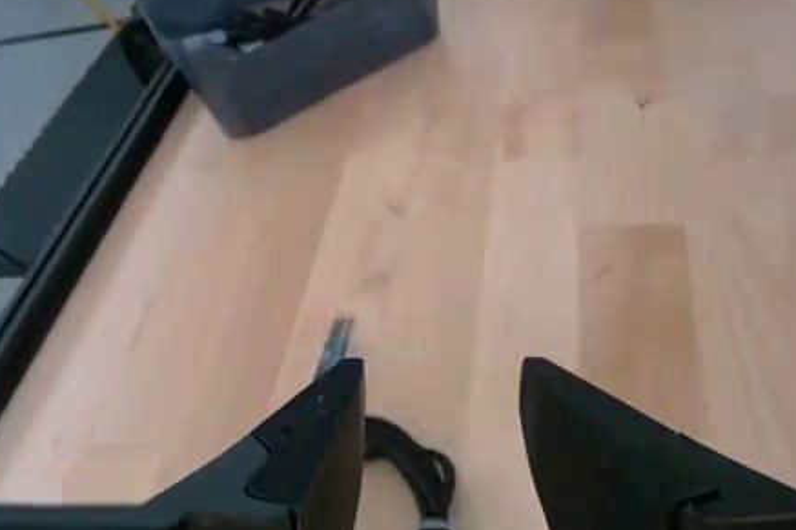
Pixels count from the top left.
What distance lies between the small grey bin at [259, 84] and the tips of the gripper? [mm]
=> 332mm
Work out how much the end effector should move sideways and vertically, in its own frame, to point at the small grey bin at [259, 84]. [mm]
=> left: 96mm, up: 51mm
